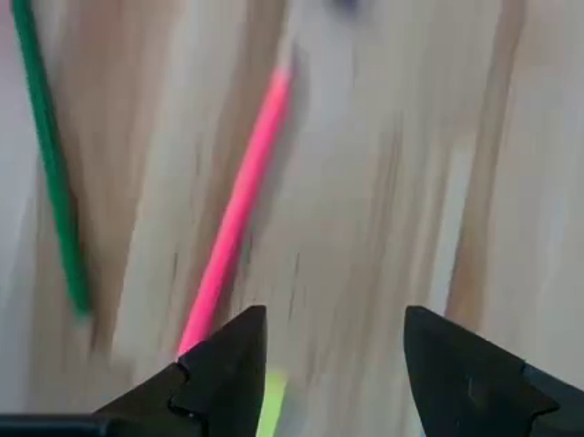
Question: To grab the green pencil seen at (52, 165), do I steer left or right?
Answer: I'd say left.

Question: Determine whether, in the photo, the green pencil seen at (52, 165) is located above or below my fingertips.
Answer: In the photo, the green pencil seen at (52, 165) is above the fingertips.

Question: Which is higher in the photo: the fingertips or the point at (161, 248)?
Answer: In the photo, the point at (161, 248) appears higher than the fingertips.

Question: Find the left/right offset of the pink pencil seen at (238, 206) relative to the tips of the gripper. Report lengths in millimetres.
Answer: Roughly 36 mm left for the pink pencil seen at (238, 206).

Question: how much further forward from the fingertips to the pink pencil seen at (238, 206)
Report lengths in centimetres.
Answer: Approx. 7.9 cm.

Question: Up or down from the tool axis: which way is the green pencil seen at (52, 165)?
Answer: In the gripper's own frame, the vertical direction toward the green pencil seen at (52, 165) is up.

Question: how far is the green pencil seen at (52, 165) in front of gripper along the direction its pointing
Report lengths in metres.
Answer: 0.081 m from the fingertips.

